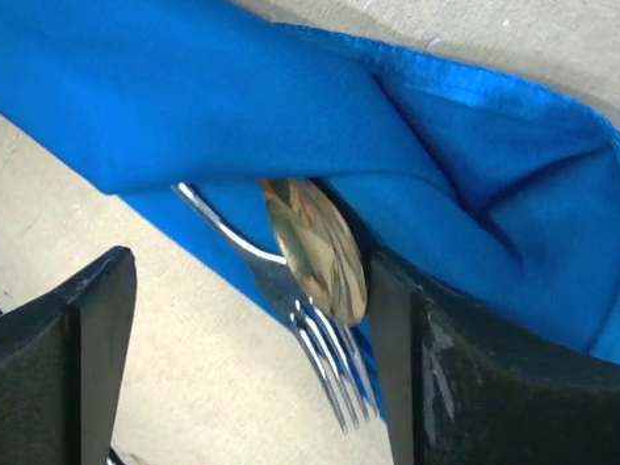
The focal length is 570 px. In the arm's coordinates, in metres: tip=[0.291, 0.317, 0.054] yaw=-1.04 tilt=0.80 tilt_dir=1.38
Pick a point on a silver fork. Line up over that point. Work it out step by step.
Silver fork: at (323, 336)
Going straight down, the gripper lands at: (277, 238)
Gap right in the picture ≈ 0.008 m
Gap up in the picture ≈ -0.037 m
Picture right, in the arm's axes = (cos(yaw), sin(yaw)) = (cos(-1.04), sin(-1.04)) = (0.506, -0.862)
Picture up, in the arm's axes = (-sin(yaw), cos(yaw)) = (0.862, 0.506)
Move = gap right * picture right + gap up * picture up = 0.008 * (0.506, -0.862) + (-0.037) * (0.862, 0.506) = (-0.028, -0.026) m
Goal = tip + move = (0.291, 0.317) + (-0.028, -0.026) = (0.263, 0.291) m
Length of the move = sqrt((-0.028)^2 + (-0.026)^2) = 0.038 m
Already lined up (within 0.02 m)? 0.038 >= 0.02, so no
